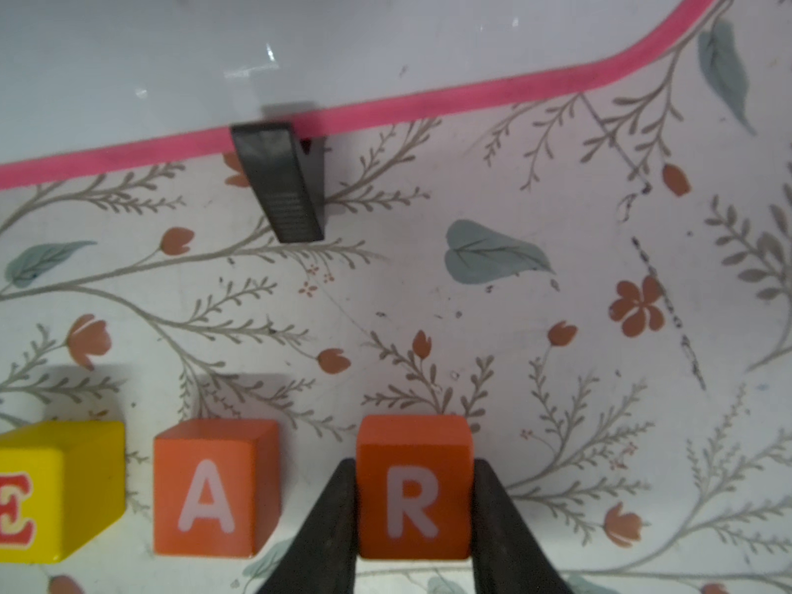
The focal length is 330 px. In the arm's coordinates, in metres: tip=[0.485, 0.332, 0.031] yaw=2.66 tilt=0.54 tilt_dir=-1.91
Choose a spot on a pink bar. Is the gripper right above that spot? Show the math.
Pink bar: at (584, 77)
Going straight down, the gripper lands at: (415, 482)
Gap right in the image ~ 0.043 m
Gap up in the image ~ 0.099 m
Image right, in the arm's axes = (cos(yaw), sin(yaw)) = (cos(2.66), sin(2.66)) = (-0.886, 0.463)
Image up, in the arm's axes = (-sin(yaw), cos(yaw)) = (-0.463, -0.886)
Move = gap right * image right + gap up * image up = 0.043 * (-0.886, 0.463) + 0.099 * (-0.463, -0.886) = (-0.084, -0.068) m
New position = tip + move = (0.485, 0.332) + (-0.084, -0.068) = (0.401, 0.264) m
Distance to move = sqrt((-0.084)**2 + (-0.068)**2) = 0.108 m
Lined up (within 0.02 m)? 0.108 >= 0.02, so no
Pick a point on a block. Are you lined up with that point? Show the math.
Block: at (215, 456)
Going straight down, the gripper lands at: (415, 482)
Gap right in the image ~ -0.055 m
Gap up in the image ~ 0.008 m
Image right, in the arm's axes = (cos(yaw), sin(yaw)) = (cos(2.66), sin(2.66)) = (-0.886, 0.463)
Image up, in the arm's axes = (-sin(yaw), cos(yaw)) = (-0.463, -0.886)
Move = gap right * image right + gap up * image up = -0.055 * (-0.886, 0.463) + 0.008 * (-0.463, -0.886) = (0.045, -0.033) m
New position = tip + move = (0.485, 0.332) + (0.045, -0.033) = (0.530, 0.299) m
Distance to move = sqrt(0.045**2 + (-0.033)**2) = 0.056 m
Lined up (within 0.02 m)? 0.056 >= 0.02, so no
